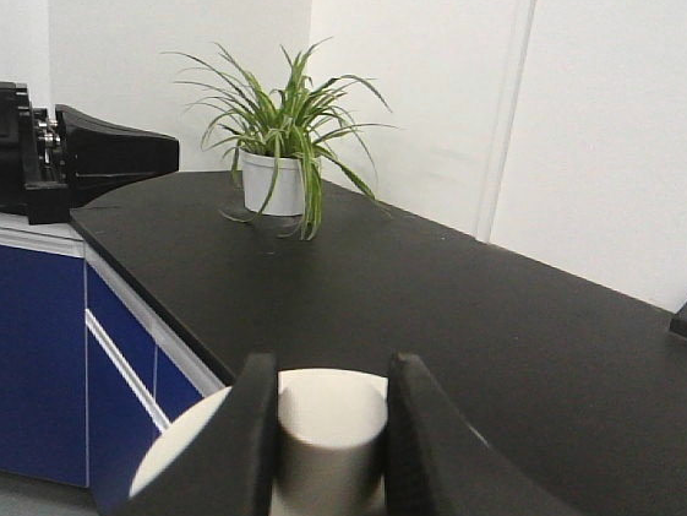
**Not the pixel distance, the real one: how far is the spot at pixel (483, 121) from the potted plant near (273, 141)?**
approx. 0.44 m

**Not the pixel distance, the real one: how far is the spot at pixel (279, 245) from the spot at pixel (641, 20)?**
approx. 0.72 m

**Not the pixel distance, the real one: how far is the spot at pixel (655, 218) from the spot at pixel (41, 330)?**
approx. 1.20 m

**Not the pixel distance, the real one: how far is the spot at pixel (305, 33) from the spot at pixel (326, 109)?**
approx. 0.56 m

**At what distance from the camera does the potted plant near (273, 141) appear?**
approx. 1.26 m

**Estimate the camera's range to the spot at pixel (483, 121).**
approx. 1.29 m

